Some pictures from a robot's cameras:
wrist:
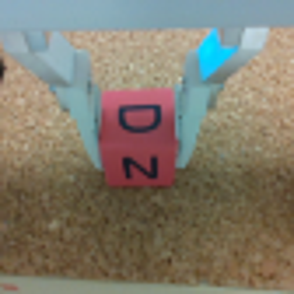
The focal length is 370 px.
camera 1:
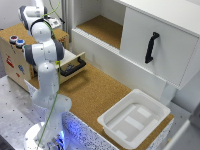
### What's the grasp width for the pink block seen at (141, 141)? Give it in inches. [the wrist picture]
1.3 in.

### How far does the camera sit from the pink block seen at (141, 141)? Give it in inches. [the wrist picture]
6.5 in.

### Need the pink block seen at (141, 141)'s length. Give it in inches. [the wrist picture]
1.8 in.

